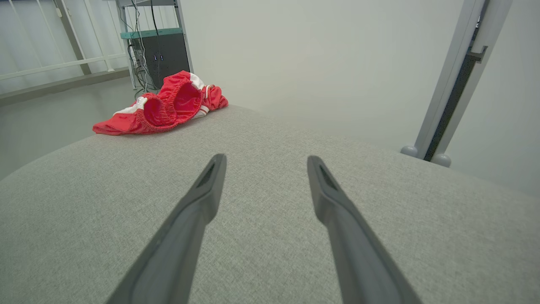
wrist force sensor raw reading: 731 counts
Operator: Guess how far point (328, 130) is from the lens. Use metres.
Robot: Approx. 0.69 m.
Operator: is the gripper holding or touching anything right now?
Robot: no, nothing
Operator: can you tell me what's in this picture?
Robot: a robot's open gripper points across a grey fabric-like surface toward a crumpled red and white piece of clothing, with a pale wall or panel and a shelf with cables behind it.
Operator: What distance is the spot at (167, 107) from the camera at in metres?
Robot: Approx. 0.41 m.
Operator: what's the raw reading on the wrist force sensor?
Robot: 731 counts
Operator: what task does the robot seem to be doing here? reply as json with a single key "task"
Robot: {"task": "probably reaching for or handling a crumpled piece of clothing on the table"}
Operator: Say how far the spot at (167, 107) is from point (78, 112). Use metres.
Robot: Approx. 2.06 m.
